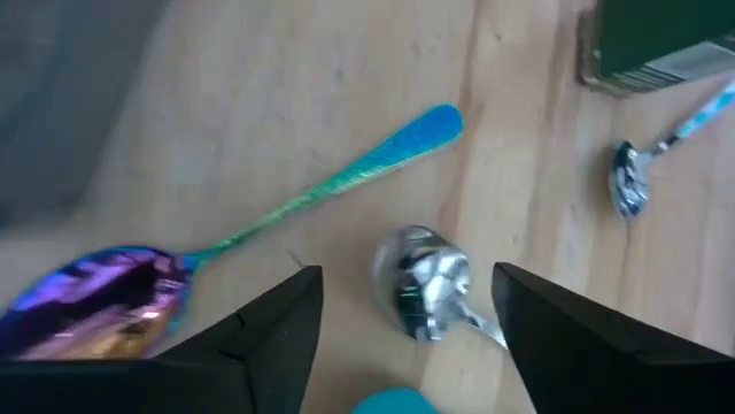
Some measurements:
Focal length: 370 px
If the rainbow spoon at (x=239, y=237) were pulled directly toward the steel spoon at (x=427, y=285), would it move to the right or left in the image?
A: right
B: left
A
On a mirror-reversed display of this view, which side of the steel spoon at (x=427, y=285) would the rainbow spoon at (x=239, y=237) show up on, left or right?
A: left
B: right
B
